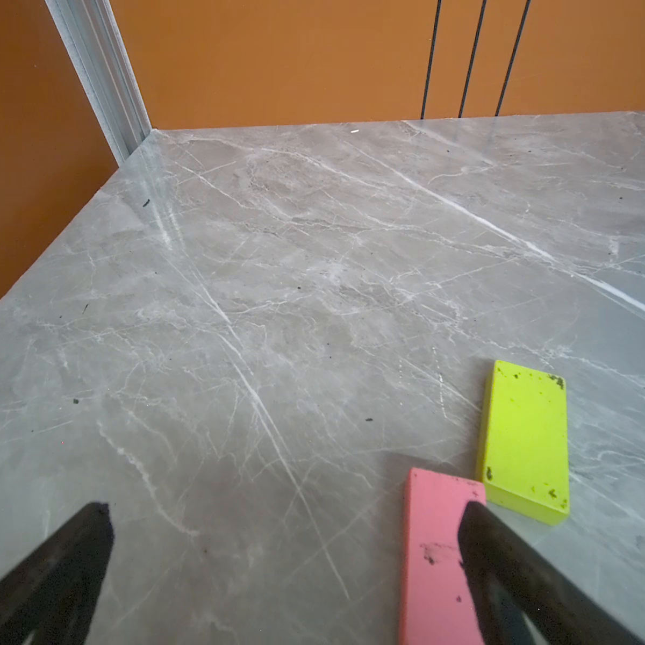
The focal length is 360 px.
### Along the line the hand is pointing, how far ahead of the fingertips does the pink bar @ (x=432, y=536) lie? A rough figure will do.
1 inch

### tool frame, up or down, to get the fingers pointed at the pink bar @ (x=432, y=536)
down

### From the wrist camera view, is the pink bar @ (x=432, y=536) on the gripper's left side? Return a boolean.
false

